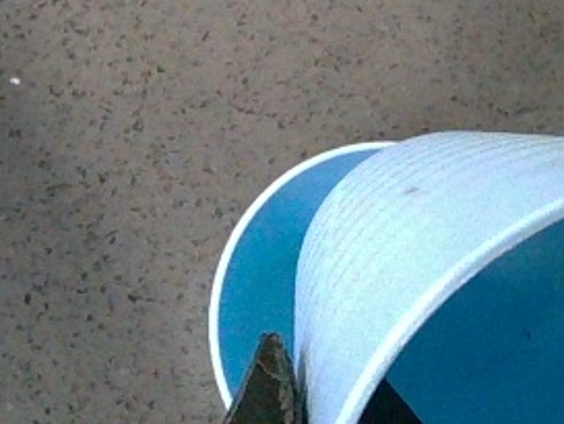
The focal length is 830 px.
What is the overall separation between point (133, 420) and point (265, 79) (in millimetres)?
110

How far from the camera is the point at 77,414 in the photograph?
23.1 centimetres

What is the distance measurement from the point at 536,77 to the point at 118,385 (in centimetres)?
16.7

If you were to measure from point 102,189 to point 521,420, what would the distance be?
5.48 inches

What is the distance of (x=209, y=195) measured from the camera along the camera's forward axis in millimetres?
249

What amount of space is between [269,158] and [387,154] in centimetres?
10.7

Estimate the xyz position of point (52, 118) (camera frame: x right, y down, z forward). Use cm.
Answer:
(-6.9, -2.8, 24.3)

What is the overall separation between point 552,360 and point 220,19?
152 mm

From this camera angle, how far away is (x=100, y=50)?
0.819 ft

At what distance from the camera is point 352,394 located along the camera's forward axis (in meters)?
0.075

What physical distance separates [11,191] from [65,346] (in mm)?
48

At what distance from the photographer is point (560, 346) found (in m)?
0.156

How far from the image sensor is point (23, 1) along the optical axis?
0.248 meters

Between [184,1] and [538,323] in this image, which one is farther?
[184,1]

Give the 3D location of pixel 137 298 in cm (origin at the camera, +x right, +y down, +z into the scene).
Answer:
(-4.2, 2.5, 23.9)

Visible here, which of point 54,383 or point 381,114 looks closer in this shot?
point 54,383

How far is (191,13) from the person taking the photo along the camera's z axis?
0.257m

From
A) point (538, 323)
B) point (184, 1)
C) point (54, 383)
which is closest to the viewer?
point (538, 323)

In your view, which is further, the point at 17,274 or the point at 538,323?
the point at 17,274

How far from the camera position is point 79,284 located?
23.7cm

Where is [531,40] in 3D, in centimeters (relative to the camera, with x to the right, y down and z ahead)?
(8.4, -5.8, 27.9)

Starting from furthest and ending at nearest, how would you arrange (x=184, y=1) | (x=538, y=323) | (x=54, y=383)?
1. (x=184, y=1)
2. (x=54, y=383)
3. (x=538, y=323)

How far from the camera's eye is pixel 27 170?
0.786 feet
